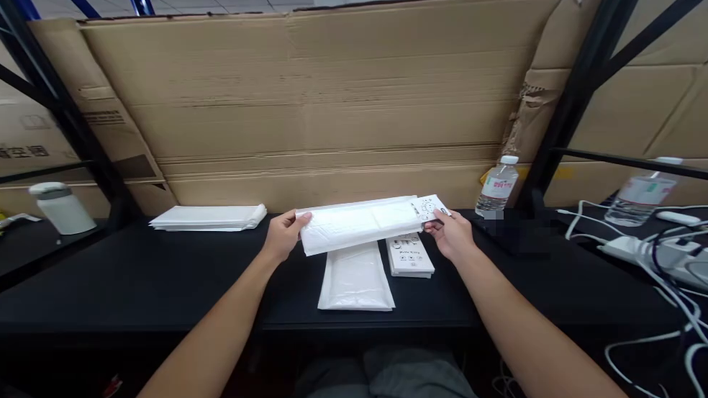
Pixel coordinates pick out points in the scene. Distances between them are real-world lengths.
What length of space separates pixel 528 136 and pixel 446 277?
492 millimetres

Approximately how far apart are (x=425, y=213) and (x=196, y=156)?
1.963 feet

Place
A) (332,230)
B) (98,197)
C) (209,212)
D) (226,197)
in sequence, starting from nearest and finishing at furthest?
1. (332,230)
2. (209,212)
3. (226,197)
4. (98,197)

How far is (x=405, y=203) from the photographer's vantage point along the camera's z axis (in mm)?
455

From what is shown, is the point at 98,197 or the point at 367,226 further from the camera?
the point at 98,197

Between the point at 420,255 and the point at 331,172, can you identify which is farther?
the point at 331,172

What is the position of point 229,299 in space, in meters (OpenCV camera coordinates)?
(-0.167, 0.176, 0.298)

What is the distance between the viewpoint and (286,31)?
1.386 feet

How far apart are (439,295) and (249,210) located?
493 millimetres

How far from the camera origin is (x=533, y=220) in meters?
0.63

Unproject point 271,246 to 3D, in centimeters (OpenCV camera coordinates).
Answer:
(-13.3, 10.0, 35.2)

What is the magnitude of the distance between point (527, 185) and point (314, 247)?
0.63m

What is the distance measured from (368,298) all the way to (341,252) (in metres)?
0.13

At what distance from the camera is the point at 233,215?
0.56 metres

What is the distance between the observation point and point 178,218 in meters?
0.55

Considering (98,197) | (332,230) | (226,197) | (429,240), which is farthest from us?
(98,197)

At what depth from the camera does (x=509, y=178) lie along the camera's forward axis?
0.56 meters

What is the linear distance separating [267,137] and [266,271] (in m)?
0.42

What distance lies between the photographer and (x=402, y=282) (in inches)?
15.49

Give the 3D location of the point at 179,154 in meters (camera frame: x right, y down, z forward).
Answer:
(-0.458, -0.153, 0.547)

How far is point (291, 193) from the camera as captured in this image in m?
0.62

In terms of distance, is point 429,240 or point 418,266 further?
point 429,240

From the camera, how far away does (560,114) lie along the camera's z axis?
52.7 centimetres
